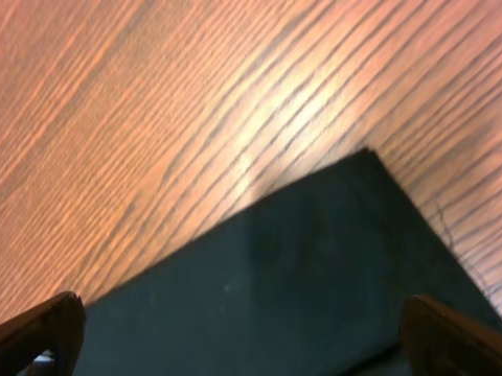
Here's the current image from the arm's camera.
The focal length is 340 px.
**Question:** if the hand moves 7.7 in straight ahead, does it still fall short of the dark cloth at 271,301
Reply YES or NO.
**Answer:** NO.

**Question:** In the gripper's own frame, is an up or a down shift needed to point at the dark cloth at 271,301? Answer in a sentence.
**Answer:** For pointing at the dark cloth at 271,301, the required vertical shift in the gripper's frame is down.

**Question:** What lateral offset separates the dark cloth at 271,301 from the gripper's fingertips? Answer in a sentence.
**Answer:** Relative to the jaws, the side-to-side position of the dark cloth at 271,301 is 0.8 in right.

